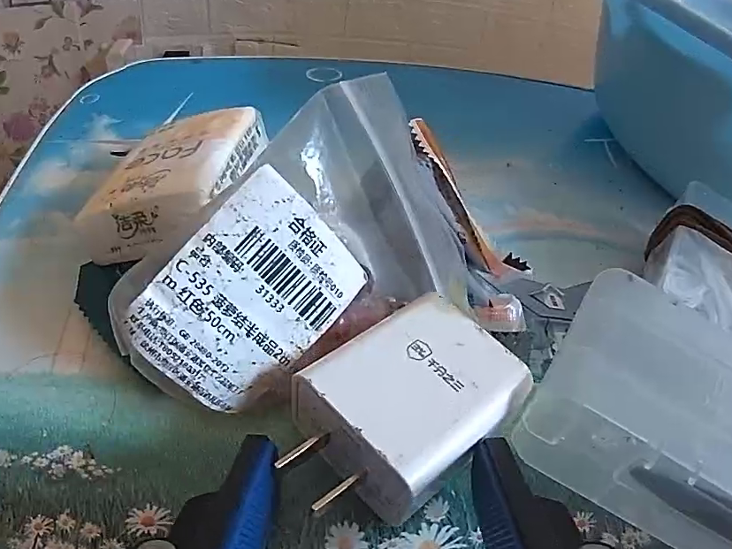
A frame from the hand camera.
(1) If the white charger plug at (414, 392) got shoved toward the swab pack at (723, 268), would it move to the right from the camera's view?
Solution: Yes.
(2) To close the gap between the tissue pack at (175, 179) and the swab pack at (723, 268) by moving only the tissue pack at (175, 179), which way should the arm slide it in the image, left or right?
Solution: Right.
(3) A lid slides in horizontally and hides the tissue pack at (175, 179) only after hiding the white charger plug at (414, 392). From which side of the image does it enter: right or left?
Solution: Right.
